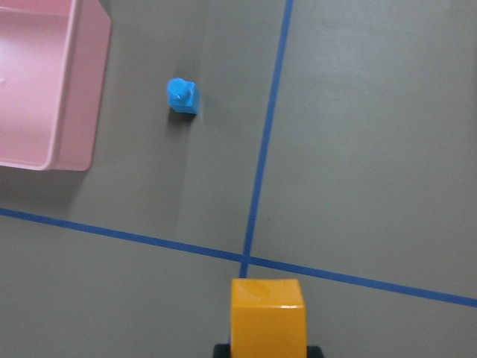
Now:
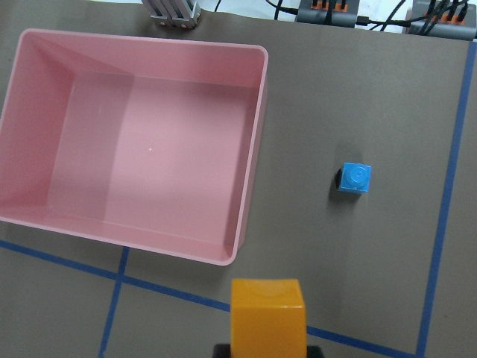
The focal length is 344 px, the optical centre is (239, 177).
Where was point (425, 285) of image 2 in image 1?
[251, 192]
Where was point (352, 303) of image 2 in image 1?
[188, 214]
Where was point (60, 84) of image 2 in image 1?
out of view
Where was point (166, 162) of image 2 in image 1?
[17, 93]
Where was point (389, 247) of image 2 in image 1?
[221, 161]
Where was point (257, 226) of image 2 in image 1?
[103, 149]
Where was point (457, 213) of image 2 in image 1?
[279, 127]
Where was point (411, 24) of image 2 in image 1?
out of view
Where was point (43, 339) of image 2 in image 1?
out of view
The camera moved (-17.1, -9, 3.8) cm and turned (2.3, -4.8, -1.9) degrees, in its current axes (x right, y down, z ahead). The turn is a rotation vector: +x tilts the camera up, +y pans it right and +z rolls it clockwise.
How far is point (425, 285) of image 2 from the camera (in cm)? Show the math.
Match in image 1: (251, 192)
Lens distortion: small
Corrected for the turn = (251, 192) rotated by (-2.3, 4.8, 1.9) degrees = (279, 207)
Parallax in x = 279 − 425 = -146 px
Pixels from centre = 279 − 239 = 40 px
Depth = (focal length × move right − pixels from centre × move ahead) / parallax = (344 × (-17.1) − 40 × 3.8) / (-146) = (-5882.4 − 152) / (-146) = -6034.4 / (-146) = 41.3 cm
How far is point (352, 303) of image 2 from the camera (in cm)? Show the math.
Match in image 1: (188, 214)
Lens distortion: small
Corrected for the turn = (188, 214) rotated by (-2.3, 4.8, 1.9) degrees = (216, 226)
Parallax in x = 216 − 352 = -136 px
Pixels from centre = 216 − 239 = -23 px
Depth = (focal length × move right − pixels from centre × move ahead) / parallax = (344 × (-17.1) − (-23) × 3.8) / (-136) = (-5882.4 − (-87.4)) / (-136) = -5795 / (-136) = 42.6 cm
